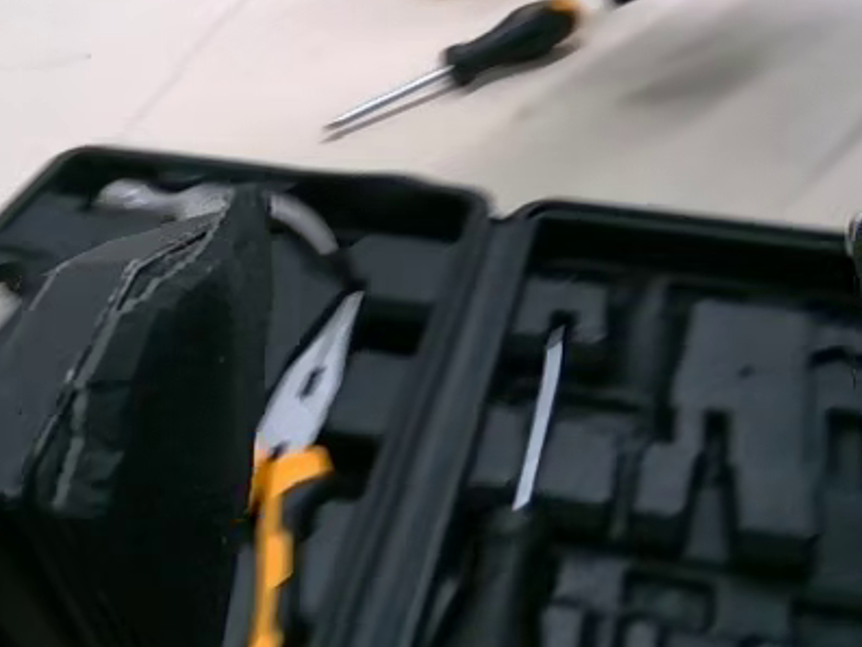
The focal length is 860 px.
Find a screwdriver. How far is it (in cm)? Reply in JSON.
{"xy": [539, 27], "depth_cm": 43.4}
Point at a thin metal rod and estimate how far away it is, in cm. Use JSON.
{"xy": [559, 333], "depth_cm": 27.8}
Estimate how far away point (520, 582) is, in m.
0.220
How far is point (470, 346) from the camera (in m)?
0.266
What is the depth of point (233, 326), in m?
0.081
